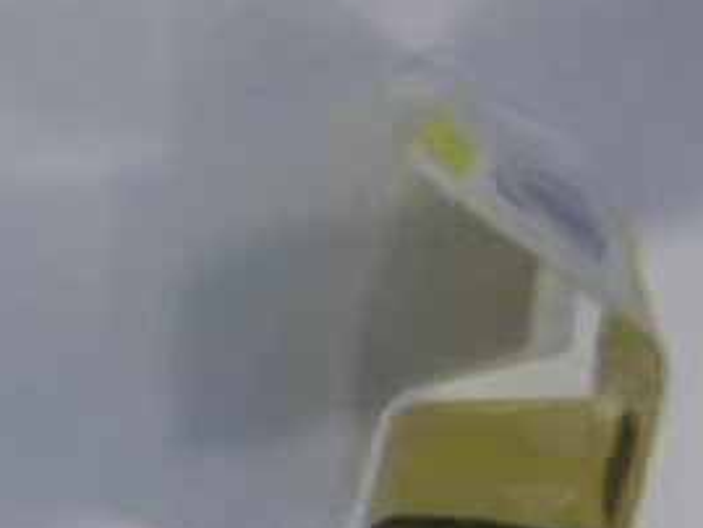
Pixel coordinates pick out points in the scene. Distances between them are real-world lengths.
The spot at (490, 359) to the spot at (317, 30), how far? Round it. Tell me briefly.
Around 0.04 metres.
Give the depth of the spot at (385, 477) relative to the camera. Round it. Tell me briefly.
About 0.14 metres.
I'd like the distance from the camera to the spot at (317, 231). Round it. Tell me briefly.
Somewhere near 0.13 metres.
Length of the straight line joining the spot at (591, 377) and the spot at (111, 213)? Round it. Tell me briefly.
Roughly 0.05 metres.
